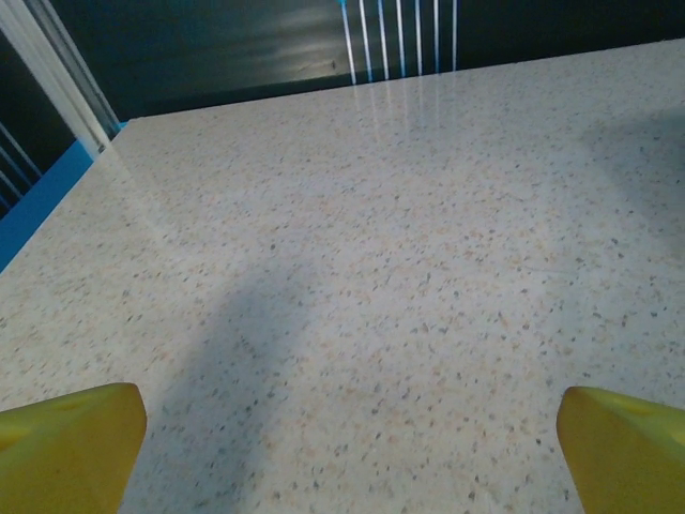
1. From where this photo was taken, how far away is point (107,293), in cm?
About 28.6 centimeters.
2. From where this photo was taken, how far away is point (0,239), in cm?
About 37.6 centimeters.
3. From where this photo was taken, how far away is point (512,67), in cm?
About 42.1 centimeters.
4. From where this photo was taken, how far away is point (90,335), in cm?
About 26.1 centimeters.
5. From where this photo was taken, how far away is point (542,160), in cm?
About 30.6 centimeters.
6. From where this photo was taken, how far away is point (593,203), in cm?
About 26.5 centimeters.
